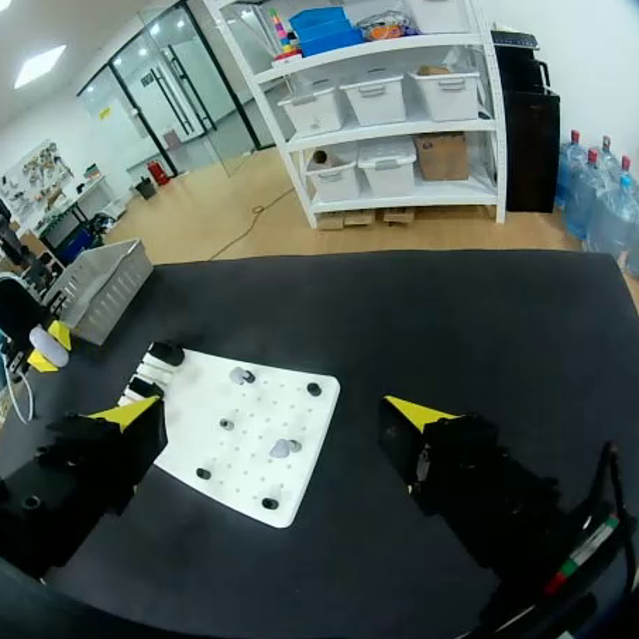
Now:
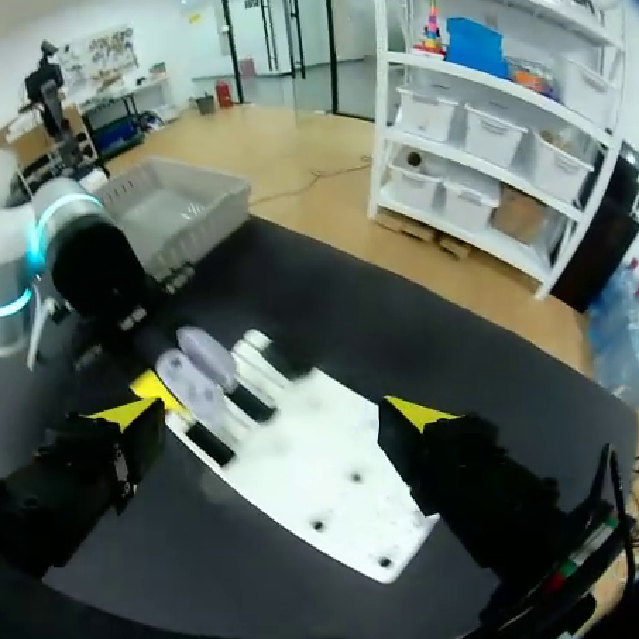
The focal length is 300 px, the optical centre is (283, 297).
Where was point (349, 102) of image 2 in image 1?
[267, 133]
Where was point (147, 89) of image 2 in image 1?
[89, 194]
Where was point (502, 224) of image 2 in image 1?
[433, 173]
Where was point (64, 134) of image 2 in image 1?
[27, 260]
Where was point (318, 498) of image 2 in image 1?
[200, 449]
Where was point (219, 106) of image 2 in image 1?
[158, 185]
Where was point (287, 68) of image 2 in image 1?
[199, 127]
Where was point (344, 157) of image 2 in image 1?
[277, 184]
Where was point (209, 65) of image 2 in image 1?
[135, 151]
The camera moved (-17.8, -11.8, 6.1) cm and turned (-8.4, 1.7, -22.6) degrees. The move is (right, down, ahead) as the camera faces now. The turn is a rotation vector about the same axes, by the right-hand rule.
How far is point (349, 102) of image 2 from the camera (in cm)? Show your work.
Match in image 1: (267, 133)
Lens distortion: too large to triangulate
Estimated depth ≈ 294.8 cm
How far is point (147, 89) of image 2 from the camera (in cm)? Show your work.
Match in image 1: (89, 194)
Lens distortion: too large to triangulate
Estimated depth ≈ 328.6 cm
